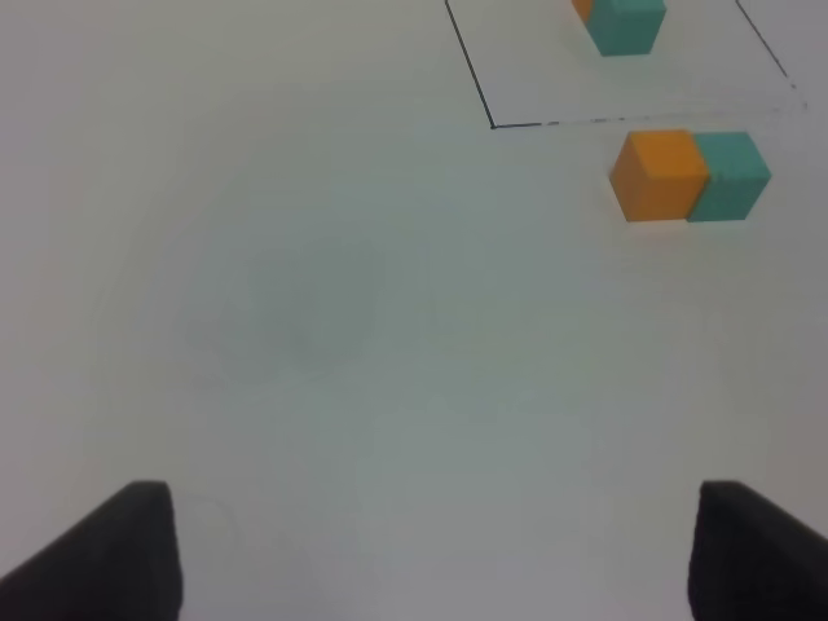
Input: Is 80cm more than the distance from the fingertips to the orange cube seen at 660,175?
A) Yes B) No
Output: A
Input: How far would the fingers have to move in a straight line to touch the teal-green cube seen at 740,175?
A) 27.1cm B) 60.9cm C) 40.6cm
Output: C
